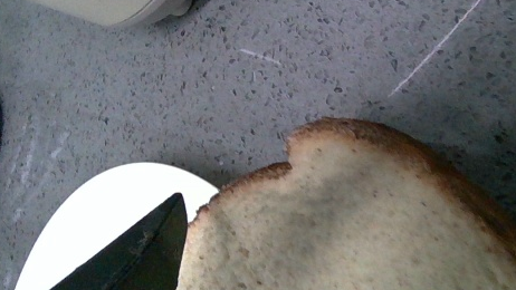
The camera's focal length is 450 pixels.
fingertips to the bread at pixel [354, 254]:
10 mm
